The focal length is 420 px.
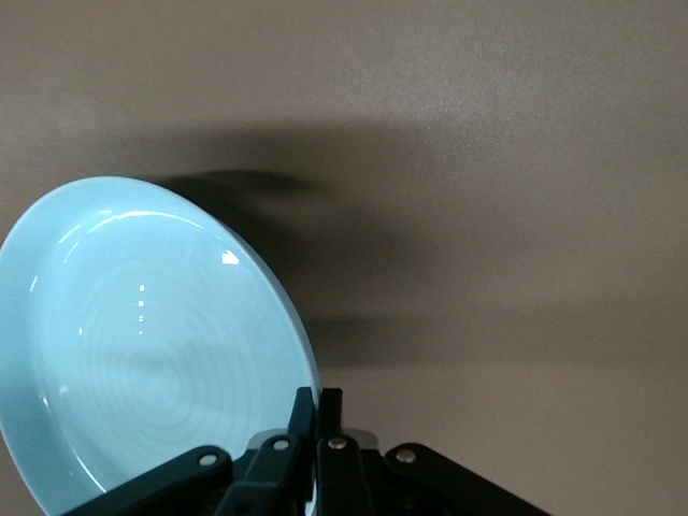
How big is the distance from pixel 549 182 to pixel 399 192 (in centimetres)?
6.6

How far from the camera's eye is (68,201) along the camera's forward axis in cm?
16.6

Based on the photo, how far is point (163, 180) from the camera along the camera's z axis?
7.61 inches

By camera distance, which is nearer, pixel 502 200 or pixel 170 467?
pixel 170 467

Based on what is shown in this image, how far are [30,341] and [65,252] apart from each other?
5.1 cm

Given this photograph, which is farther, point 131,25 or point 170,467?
point 131,25

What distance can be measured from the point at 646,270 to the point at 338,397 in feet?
0.50

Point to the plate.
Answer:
(140, 344)

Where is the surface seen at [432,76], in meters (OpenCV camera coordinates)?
(0.036, -0.076, 0.173)

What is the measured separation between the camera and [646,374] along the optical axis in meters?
0.20

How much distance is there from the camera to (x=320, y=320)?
20.8 centimetres

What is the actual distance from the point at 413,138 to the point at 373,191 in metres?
0.03

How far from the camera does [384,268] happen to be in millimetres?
198

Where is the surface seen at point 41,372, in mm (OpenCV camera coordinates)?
(-150, 55, 202)

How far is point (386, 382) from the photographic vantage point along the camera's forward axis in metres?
0.21

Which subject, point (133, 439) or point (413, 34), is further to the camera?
point (133, 439)

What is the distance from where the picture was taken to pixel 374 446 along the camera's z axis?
177 mm

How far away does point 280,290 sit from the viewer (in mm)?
154
